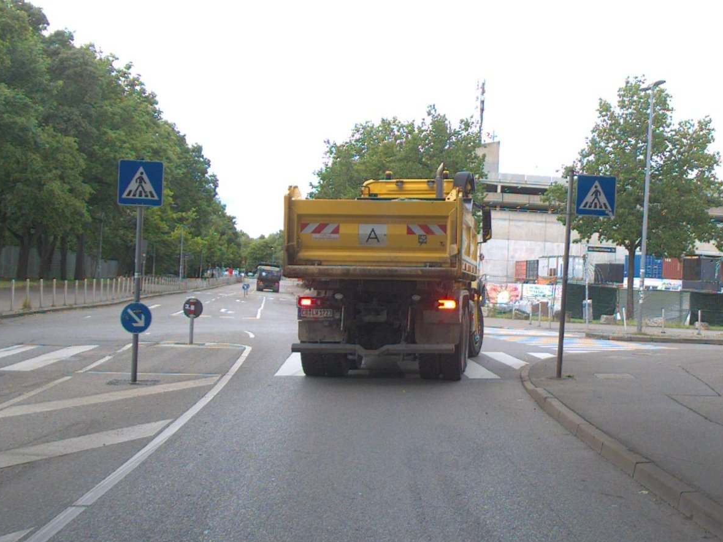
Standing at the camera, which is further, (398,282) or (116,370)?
(116,370)

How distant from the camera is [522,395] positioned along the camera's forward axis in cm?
1277

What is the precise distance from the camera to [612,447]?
8.36 m

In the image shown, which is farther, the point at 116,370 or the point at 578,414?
the point at 116,370

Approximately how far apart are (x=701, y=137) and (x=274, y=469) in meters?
42.9

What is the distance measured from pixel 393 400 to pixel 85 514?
6389 mm

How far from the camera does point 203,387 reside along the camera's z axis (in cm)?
1377

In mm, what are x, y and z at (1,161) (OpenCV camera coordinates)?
(-16570, -4819, 47682)

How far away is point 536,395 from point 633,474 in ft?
17.0

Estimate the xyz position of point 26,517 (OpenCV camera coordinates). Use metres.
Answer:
(-2.06, 1.45, 6.33)

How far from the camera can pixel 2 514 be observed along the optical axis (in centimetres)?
638

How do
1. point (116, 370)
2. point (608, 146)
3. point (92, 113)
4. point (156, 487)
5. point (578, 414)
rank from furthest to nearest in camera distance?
point (92, 113) > point (608, 146) > point (116, 370) > point (578, 414) > point (156, 487)

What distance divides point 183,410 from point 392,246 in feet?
13.5

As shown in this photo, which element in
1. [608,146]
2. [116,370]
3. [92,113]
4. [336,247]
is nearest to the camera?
[336,247]

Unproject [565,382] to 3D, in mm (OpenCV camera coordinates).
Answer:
(2882, 1510, 13814)

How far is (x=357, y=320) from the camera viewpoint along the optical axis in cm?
1460

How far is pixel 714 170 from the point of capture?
4736 centimetres

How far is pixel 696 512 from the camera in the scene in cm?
631

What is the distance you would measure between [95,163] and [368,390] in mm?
51664

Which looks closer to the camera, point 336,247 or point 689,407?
point 689,407

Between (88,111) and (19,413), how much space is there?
5257cm

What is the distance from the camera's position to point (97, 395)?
40.8ft

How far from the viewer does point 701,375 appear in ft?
48.8
